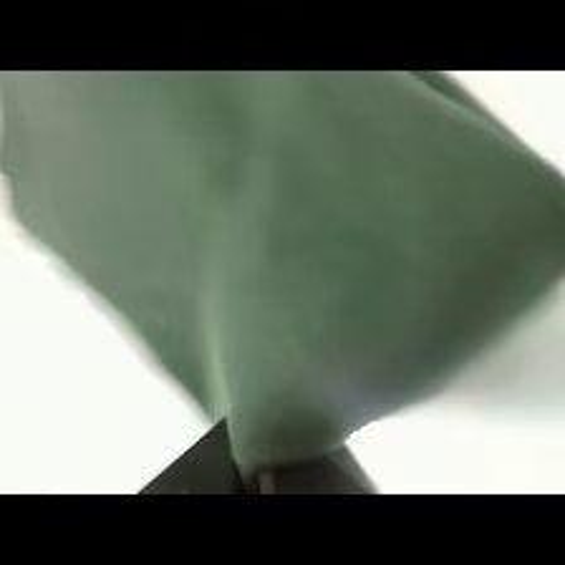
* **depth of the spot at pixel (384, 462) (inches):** 10.0
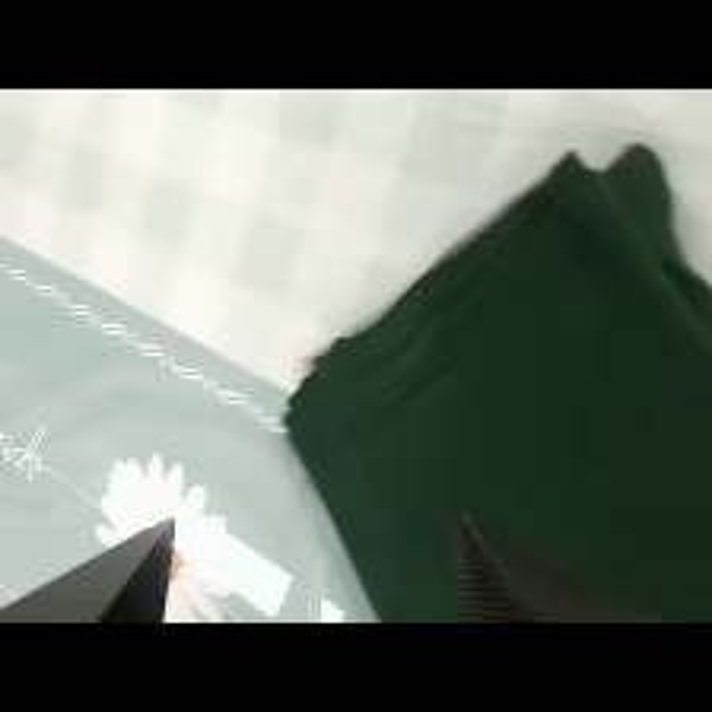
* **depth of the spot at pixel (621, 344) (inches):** 11.3
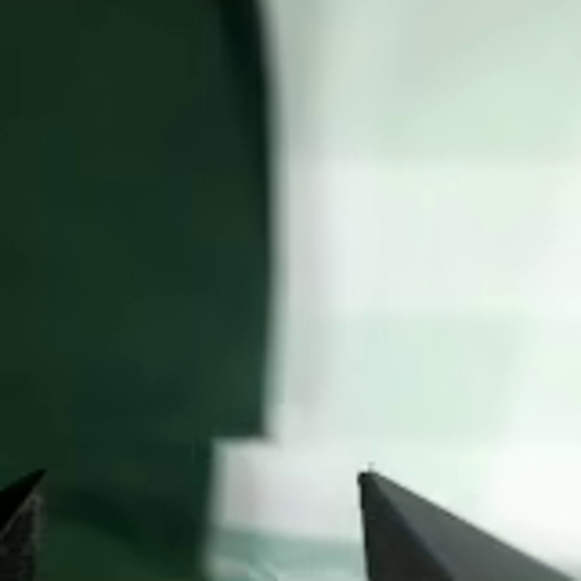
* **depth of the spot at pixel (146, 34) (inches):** 7.6
